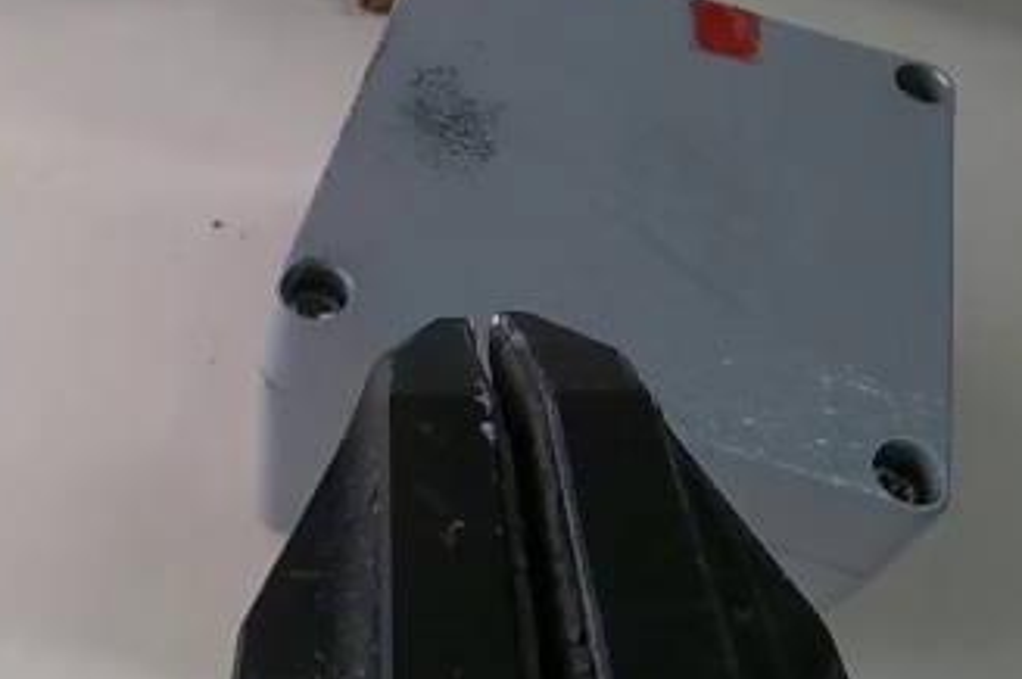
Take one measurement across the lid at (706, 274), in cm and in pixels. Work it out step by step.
True size ≈ 7.8 cm
Opposite edges: (301, 221), (950, 307)
Size in the image = √((950 − 301)² + (307 − 221)²) = 655 px
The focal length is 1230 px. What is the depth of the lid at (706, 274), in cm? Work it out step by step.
Distance = focal length × true size / size in the image = 1230 × 7.8 / 655 = 14.6 cm
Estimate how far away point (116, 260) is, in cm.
20.6
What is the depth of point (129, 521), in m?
0.18
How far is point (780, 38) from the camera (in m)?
0.17
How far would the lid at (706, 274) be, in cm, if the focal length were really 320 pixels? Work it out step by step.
Distance = focal length × true size / size in the image = 320 × 7.8 / 655 = 3.8 cm
